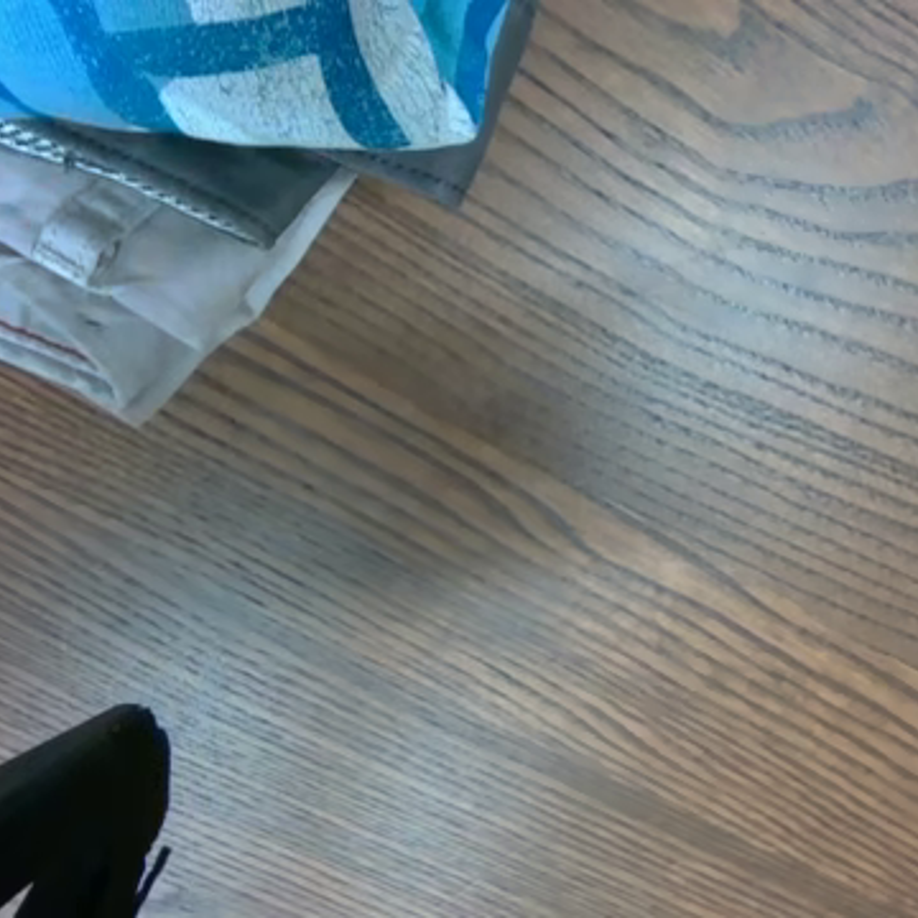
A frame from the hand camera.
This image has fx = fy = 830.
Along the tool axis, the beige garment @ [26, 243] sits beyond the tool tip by 0.09m.
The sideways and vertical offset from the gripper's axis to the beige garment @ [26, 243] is 0.10m left and 0.04m up.
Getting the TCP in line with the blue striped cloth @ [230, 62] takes 0.05m left and 0.07m up.
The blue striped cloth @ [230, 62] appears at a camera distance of 0.11m.
